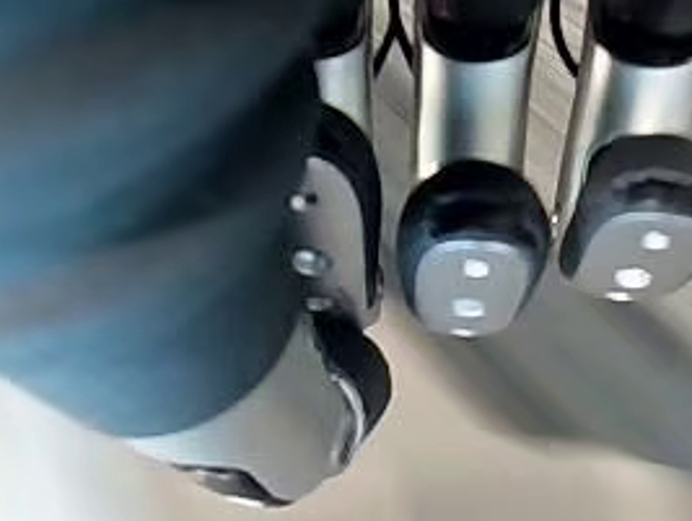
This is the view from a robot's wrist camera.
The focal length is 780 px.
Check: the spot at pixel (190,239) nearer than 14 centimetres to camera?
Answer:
yep
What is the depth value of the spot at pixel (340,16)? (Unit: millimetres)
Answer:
110 millimetres.
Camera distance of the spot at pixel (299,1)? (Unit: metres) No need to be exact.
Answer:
Maybe 0.07 metres.
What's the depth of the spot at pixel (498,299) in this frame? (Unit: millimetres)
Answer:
It's 149 millimetres away.
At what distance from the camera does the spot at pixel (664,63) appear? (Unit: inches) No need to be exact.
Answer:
The depth is 4 inches.
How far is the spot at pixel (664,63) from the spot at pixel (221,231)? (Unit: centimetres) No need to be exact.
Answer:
About 7 centimetres apart.
